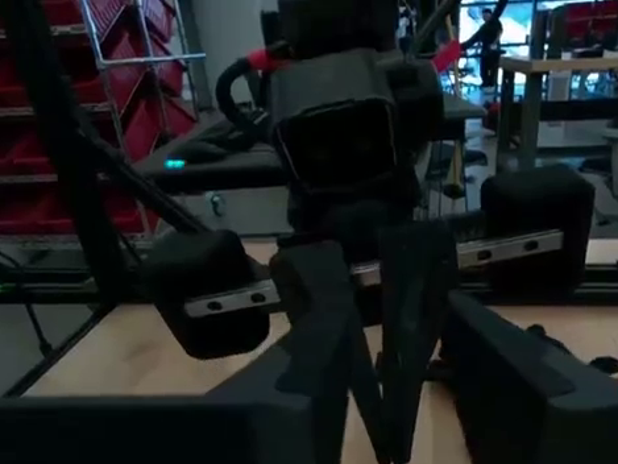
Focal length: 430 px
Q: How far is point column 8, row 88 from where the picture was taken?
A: It's roughly 192.5 cm from the lens.
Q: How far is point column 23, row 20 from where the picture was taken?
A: It's roughly 47.8 cm from the lens.
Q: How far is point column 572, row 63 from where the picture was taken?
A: It's roughly 177.6 cm from the lens.
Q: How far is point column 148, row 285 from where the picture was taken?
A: It's roughly 18.8 cm from the lens.
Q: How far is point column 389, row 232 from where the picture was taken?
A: It's roughly 17.3 cm from the lens.
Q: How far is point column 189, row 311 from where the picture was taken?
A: It's roughly 19.4 cm from the lens.
